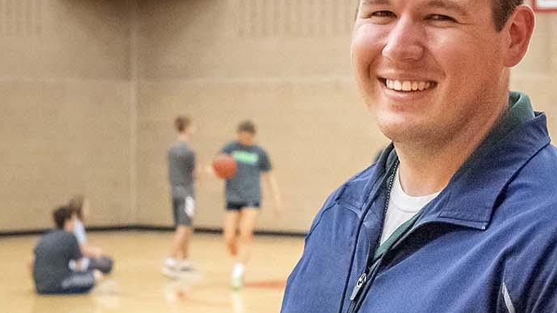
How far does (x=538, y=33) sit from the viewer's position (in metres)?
21.2

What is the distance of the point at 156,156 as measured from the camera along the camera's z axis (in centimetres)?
2478

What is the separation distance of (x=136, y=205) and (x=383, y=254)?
23.3 meters

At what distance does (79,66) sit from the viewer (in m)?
24.0

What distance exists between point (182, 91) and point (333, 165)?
307 cm

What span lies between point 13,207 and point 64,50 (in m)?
2.67

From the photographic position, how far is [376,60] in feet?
6.66

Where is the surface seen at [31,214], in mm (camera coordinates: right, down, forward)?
(-3883, 915, 23372)

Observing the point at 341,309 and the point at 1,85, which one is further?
the point at 1,85

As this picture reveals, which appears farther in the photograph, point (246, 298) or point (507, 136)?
point (246, 298)

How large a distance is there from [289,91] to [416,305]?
70.4ft

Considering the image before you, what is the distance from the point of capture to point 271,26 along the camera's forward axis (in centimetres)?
2344

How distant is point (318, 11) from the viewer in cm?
2300

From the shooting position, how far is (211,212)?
80.2ft

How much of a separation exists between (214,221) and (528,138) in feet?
74.1

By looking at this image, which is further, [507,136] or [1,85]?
[1,85]

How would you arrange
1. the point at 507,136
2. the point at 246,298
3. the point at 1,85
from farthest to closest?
1. the point at 1,85
2. the point at 246,298
3. the point at 507,136

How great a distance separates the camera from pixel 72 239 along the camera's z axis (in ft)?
49.8

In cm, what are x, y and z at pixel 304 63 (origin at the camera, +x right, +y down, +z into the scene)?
(40, -143, 2318)

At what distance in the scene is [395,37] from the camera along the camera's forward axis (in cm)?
198

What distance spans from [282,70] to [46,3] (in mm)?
3857

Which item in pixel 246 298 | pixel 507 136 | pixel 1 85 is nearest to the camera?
pixel 507 136

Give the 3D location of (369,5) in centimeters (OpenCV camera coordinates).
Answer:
(12, -20, 203)
